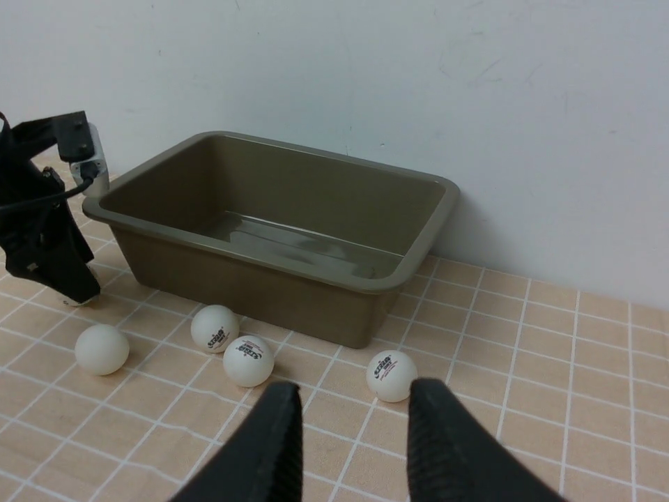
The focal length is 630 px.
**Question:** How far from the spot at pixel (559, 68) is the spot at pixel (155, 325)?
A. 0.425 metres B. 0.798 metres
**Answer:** A

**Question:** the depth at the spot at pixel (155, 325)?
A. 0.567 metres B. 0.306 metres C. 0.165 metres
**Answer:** A

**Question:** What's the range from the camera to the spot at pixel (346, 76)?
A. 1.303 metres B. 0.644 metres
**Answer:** B

